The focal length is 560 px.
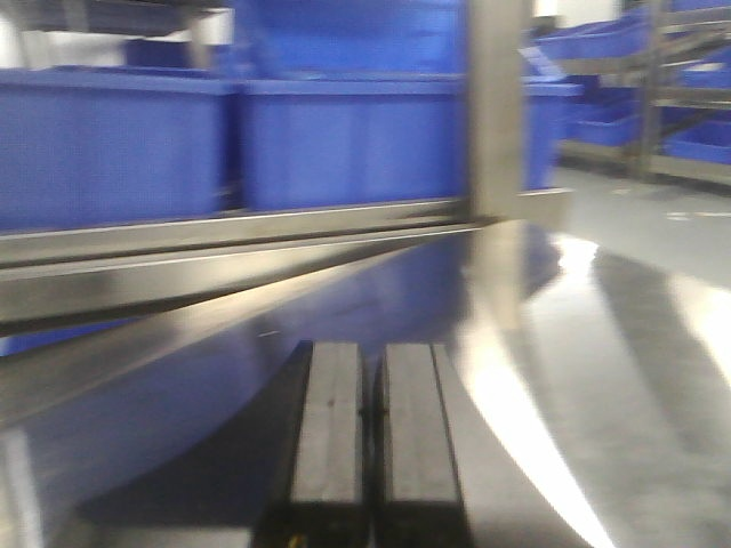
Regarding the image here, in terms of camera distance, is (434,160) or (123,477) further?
(434,160)

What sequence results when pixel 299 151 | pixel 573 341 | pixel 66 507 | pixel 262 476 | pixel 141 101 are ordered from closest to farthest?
pixel 262 476, pixel 66 507, pixel 573 341, pixel 141 101, pixel 299 151

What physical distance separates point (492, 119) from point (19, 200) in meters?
0.54

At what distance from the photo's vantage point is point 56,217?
56.6 centimetres

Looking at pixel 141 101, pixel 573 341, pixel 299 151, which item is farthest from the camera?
pixel 299 151

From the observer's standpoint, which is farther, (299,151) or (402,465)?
(299,151)

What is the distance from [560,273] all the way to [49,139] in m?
0.51

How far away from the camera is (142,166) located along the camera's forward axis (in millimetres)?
591

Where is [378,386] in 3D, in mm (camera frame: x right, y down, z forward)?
(4, 25, 101)

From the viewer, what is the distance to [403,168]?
75.5 cm

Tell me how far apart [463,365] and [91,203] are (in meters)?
0.41

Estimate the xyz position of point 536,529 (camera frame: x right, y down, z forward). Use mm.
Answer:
(20, 32, 64)

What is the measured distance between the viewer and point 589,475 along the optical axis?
298 millimetres

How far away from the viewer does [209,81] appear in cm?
60.9

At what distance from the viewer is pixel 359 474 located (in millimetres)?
77

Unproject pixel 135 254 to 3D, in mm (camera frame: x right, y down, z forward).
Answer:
(-229, 7, 592)

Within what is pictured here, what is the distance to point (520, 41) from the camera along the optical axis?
715 mm

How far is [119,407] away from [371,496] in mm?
340

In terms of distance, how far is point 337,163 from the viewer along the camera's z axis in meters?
0.71

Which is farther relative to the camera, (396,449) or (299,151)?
(299,151)

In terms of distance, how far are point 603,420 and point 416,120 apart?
51.9cm

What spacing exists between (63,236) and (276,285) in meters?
0.21

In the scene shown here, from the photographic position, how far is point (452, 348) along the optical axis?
41.9 centimetres
